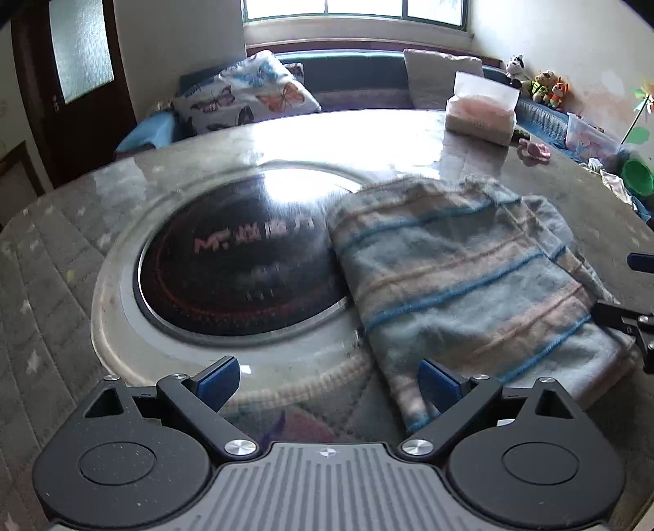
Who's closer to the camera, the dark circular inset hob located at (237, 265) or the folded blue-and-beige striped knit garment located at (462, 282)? The folded blue-and-beige striped knit garment.
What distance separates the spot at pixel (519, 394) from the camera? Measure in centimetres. 8.1 cm.
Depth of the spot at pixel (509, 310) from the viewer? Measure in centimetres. 17.1 cm.
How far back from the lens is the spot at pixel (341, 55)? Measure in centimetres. 140.8 cm.
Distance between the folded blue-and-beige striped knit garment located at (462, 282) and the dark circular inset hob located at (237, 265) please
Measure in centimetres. 17.3 cm.
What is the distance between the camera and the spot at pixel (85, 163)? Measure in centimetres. 156.5 cm.
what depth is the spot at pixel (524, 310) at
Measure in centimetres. 16.9 cm.
